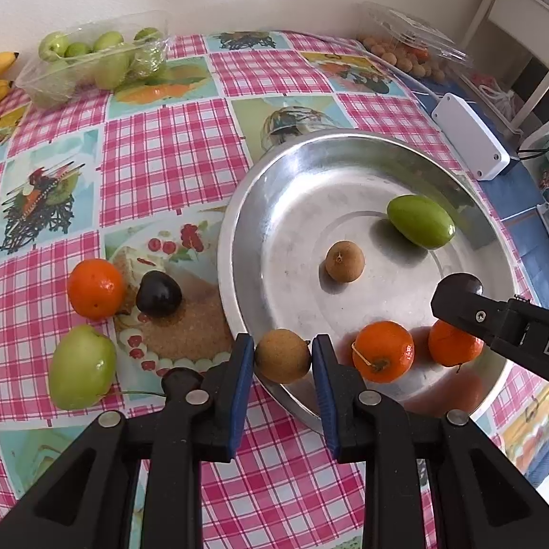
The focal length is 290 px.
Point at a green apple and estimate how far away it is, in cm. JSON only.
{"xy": [81, 367], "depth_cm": 12.0}
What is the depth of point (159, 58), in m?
0.238
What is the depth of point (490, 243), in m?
0.209
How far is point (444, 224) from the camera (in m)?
0.195
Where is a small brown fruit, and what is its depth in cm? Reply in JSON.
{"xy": [283, 354], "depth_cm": 11.3}
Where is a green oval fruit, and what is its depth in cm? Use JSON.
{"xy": [419, 227], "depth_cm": 19.9}
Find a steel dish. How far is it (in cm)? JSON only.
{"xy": [240, 234], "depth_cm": 17.0}
